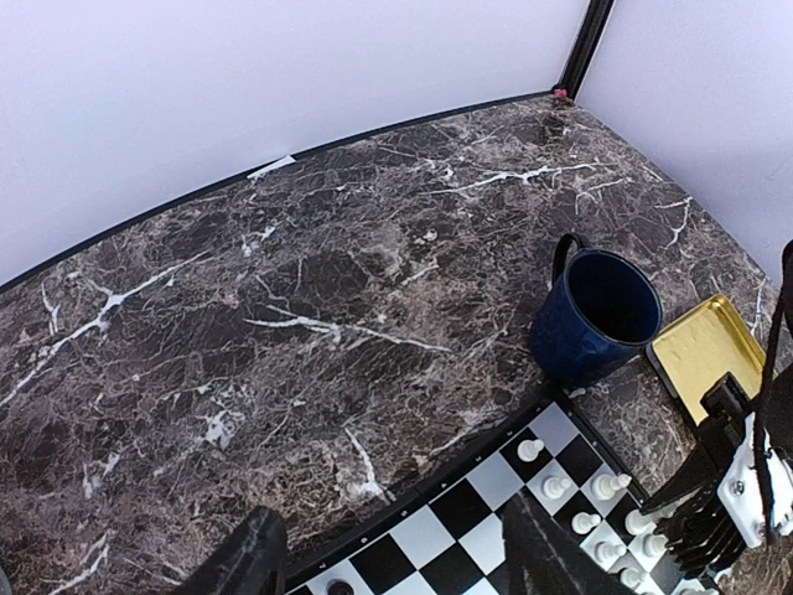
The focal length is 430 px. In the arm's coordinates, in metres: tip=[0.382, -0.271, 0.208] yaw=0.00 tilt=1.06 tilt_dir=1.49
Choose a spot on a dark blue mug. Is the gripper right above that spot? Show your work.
Dark blue mug: pixel (601, 312)
Spot straight below the gripper: (359, 552)
Gap right in the picture ≈ 0.213 m
Gap up in the picture ≈ 0.184 m
Picture right, in the arm's axes = (cos(yaw), sin(yaw)) = (cos(0.00), sin(0.00)) = (1.000, 0.000)
Picture up, in the arm's axes = (-sin(yaw), cos(yaw)) = (0.000, 1.000)
Move = gap right × picture right + gap up × picture up = 0.213 × (1.000, 0.000) + 0.184 × (0.000, 1.000) = (0.213, 0.184) m
New position = tip + move = (0.382, -0.271) + (0.213, 0.184) = (0.595, -0.087) m
Distance to move = √(0.213² + 0.184²) = 0.281 m
Lined up (within 0.02 m)? 0.281 ≥ 0.02, so no
